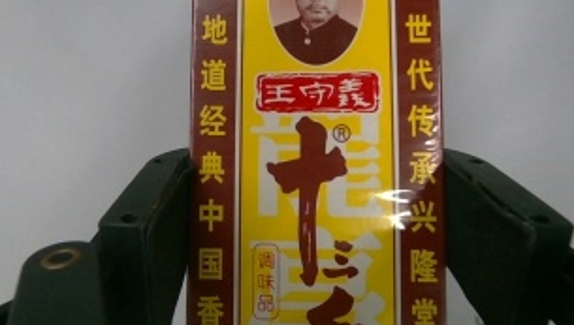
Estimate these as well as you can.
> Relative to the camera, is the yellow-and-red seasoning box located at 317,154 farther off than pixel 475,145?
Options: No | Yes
No
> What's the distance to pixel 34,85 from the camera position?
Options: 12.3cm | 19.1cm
19.1cm
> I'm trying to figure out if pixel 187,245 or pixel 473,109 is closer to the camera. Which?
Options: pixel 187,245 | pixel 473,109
pixel 187,245
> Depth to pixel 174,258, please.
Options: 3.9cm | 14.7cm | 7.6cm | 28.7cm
7.6cm
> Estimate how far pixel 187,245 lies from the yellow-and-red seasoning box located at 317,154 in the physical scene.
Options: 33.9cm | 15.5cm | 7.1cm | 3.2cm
3.2cm
